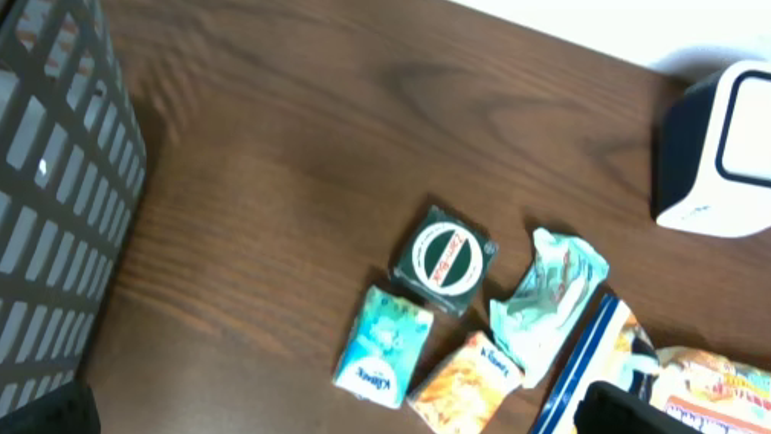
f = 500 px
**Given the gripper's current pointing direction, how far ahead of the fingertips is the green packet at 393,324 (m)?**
0.222m

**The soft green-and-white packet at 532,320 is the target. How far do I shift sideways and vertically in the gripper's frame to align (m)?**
right by 0.144m, down by 0.141m

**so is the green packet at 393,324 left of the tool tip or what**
no

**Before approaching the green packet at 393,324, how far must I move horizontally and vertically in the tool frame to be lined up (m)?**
right by 0.043m, down by 0.142m

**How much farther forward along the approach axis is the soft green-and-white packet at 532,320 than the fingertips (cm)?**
22.5cm

